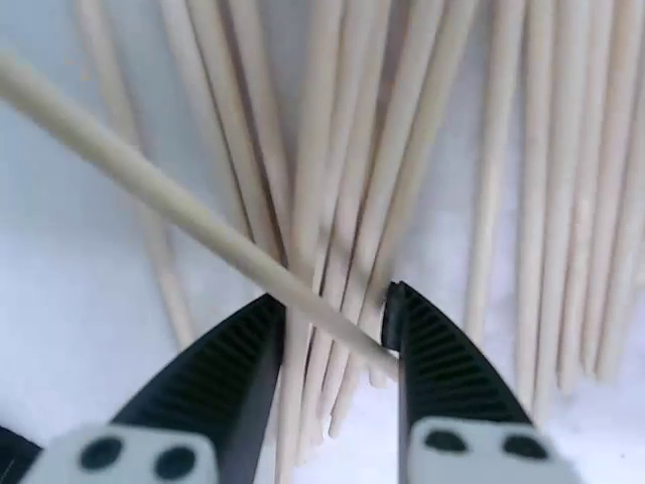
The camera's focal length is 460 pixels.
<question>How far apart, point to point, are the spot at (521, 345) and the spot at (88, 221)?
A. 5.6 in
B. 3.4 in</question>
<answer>A</answer>
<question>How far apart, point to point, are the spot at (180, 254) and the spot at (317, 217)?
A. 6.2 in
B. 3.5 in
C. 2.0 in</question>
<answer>C</answer>
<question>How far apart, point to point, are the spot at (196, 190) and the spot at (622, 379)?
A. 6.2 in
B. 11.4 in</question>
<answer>A</answer>
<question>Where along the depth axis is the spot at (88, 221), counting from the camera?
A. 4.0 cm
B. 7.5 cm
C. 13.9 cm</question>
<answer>C</answer>
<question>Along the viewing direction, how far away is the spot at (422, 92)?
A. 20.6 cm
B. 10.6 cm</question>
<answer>B</answer>
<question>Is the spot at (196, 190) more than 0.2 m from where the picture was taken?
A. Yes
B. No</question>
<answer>B</answer>
